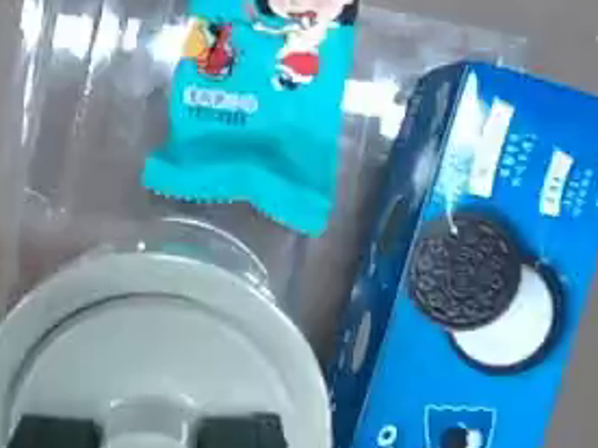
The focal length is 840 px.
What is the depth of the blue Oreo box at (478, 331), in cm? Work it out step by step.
Physical size ≈ 7.7 cm
Edges: (352, 294), (566, 357)
Apparent size = √((566 − 352)² + (357 − 294)²) = 223 px
Depth = focal length × physical size ÷ apparent size = 840 × 7.7 ÷ 223 = 29.0 cm
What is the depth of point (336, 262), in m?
0.353
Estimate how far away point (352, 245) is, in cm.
35.3
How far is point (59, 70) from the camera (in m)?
0.346
